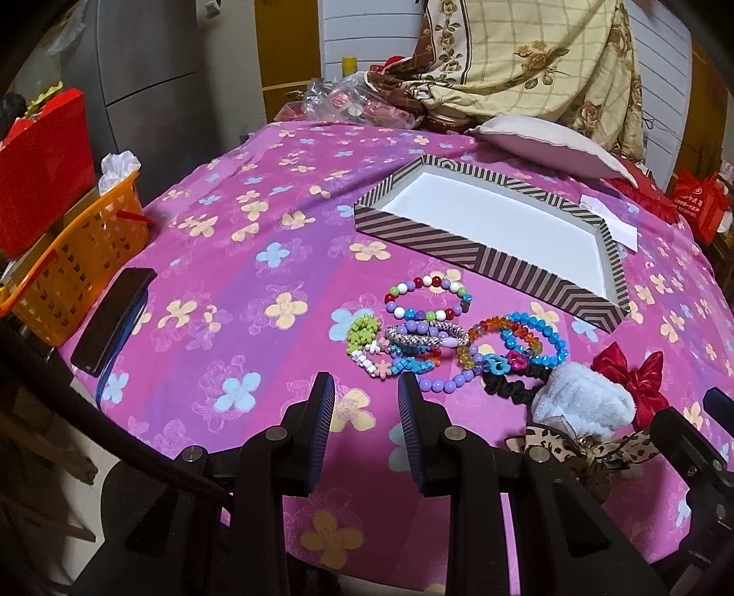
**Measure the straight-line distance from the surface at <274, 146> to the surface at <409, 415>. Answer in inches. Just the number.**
27.2

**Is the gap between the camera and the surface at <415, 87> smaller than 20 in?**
Nope.

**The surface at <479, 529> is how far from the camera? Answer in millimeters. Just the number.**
42

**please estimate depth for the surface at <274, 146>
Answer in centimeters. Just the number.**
57.7

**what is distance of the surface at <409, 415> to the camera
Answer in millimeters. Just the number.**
94

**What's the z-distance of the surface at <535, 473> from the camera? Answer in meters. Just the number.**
0.057

